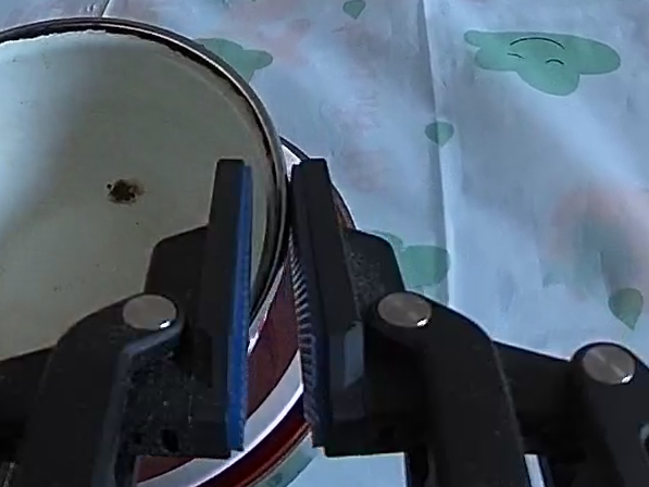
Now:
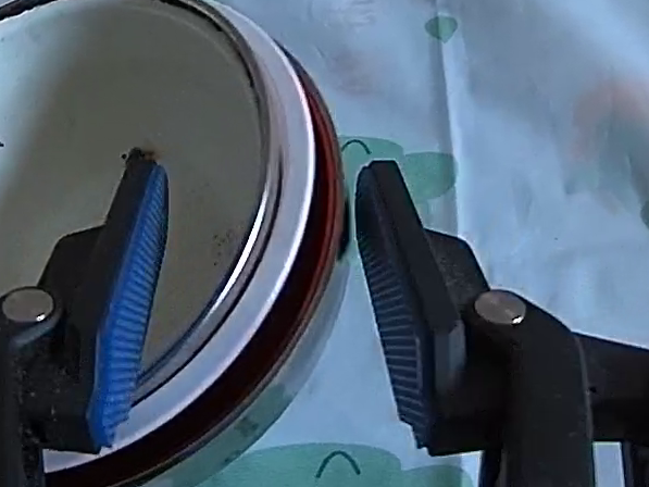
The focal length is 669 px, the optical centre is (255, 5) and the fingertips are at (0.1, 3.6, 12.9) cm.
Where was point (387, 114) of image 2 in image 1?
[390, 210]
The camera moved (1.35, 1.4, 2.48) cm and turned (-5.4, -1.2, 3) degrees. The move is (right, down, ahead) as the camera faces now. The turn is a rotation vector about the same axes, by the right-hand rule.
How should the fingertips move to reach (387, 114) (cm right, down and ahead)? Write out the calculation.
In image 1: (390, 210)
Lens distortion: too large to triangulate
Depth by eye ~ 19.8 cm
Right of the camera = (x - centre x) * depth / focal length = (387 - 255) * 19.8 / 669 = 3.9 cm
Down from the camera = (y - centre y) * depth / focal length = (114 - 5) * 19.8 / 669 = 3.2 cm
From the fingertips = (right, down, depth) - fingertips = (3.9, 3.2, 19.8) - (0.1, 3.6, 12.9) = (3.8, -0.4, 6.9) cm
Between the fingers? no
